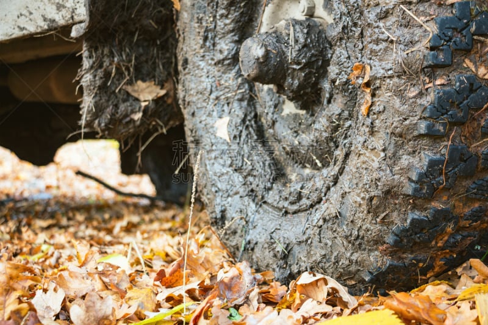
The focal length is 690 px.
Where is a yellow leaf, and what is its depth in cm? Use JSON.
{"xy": [367, 319], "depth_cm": 88.8}
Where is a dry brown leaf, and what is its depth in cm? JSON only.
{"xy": [322, 289], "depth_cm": 102.5}
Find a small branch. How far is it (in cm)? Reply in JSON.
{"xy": [114, 189], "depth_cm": 200.7}
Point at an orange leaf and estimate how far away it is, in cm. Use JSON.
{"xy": [364, 85], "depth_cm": 99.3}
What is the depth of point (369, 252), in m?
1.022
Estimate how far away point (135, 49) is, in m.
1.431
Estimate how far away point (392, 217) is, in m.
0.982
